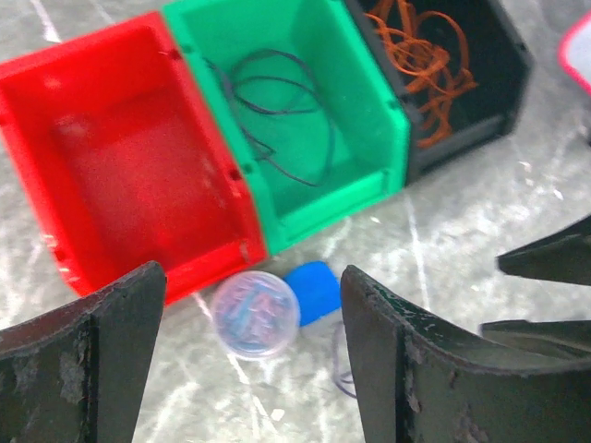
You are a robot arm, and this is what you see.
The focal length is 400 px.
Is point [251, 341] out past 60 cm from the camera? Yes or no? no
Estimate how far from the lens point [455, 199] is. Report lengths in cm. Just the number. 37.1
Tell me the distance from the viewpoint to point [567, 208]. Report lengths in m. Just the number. 0.396
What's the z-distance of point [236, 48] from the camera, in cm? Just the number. 33.0
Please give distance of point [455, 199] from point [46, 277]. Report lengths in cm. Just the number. 34.9
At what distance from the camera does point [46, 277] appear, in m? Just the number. 0.287
